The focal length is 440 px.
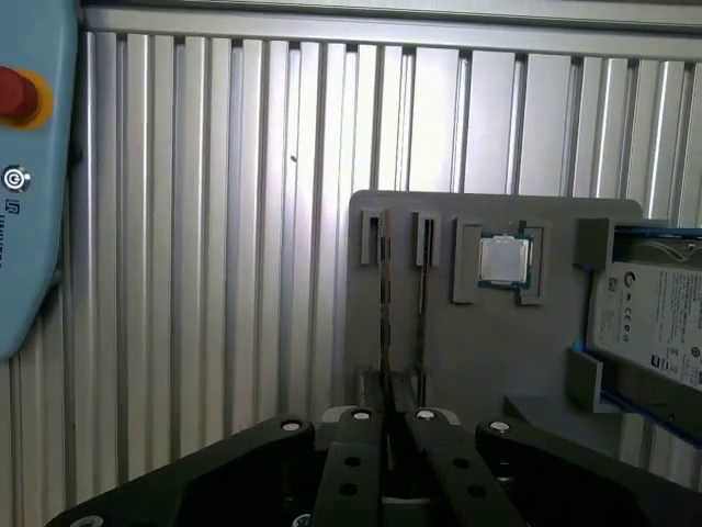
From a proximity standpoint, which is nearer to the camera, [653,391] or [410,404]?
[410,404]

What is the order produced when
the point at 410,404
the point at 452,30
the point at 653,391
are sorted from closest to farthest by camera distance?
the point at 410,404 < the point at 653,391 < the point at 452,30

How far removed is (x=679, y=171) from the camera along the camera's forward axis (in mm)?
305

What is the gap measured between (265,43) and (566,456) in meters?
0.301

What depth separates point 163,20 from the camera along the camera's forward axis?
0.963ft

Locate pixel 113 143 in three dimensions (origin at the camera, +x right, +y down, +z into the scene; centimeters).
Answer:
(-16.7, -8.8, 30.1)

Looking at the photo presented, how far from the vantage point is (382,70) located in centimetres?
29.8

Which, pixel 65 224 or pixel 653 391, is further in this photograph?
pixel 65 224

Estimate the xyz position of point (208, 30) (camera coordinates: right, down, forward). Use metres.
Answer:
(-0.098, -0.163, 0.294)

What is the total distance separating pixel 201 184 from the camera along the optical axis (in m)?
0.304

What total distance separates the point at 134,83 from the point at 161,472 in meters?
0.291

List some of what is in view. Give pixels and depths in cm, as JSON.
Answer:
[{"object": "processor chip", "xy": [504, 260], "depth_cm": 29.3}, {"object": "red button", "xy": [15, 96], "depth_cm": 25.0}, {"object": "ribbed aluminium table", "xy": [221, 220], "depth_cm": 30.6}, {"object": "grey holder", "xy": [495, 362], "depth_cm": 30.8}]

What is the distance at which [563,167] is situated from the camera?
0.996 ft

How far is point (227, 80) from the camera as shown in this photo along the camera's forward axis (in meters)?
0.298

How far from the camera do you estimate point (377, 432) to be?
0.111m

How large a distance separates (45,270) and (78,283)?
0.101 feet

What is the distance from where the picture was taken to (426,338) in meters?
0.305

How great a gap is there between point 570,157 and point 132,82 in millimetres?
311
